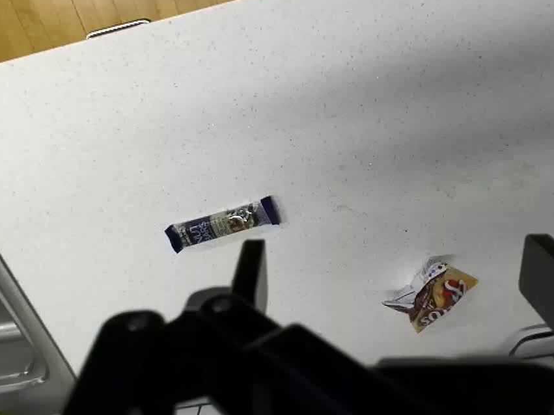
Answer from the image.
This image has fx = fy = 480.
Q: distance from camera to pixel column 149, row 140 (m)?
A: I'd estimate 0.640 m.
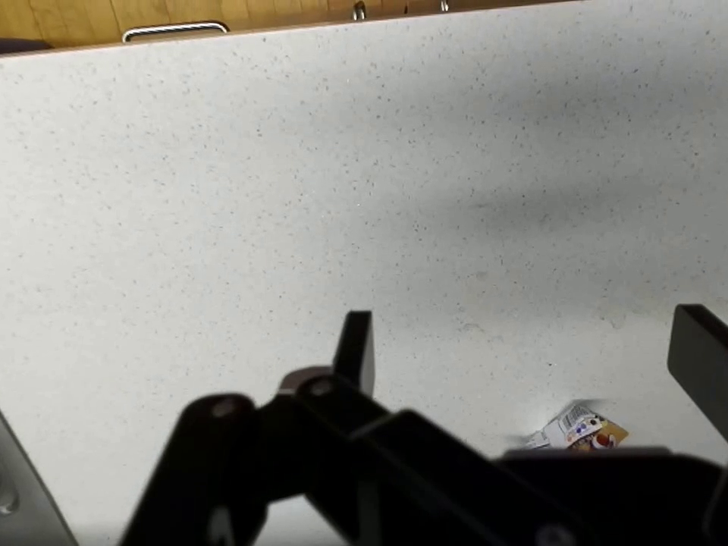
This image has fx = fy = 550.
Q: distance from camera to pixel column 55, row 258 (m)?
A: I'd estimate 0.551 m.
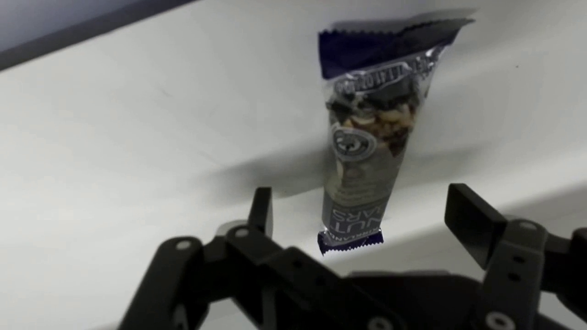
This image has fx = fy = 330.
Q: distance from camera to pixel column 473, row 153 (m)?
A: I'd estimate 0.182 m.
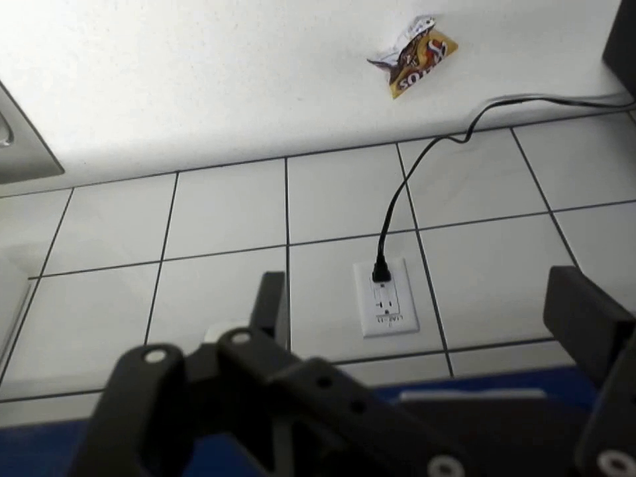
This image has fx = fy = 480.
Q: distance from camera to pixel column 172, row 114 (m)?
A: I'd estimate 0.799 m.
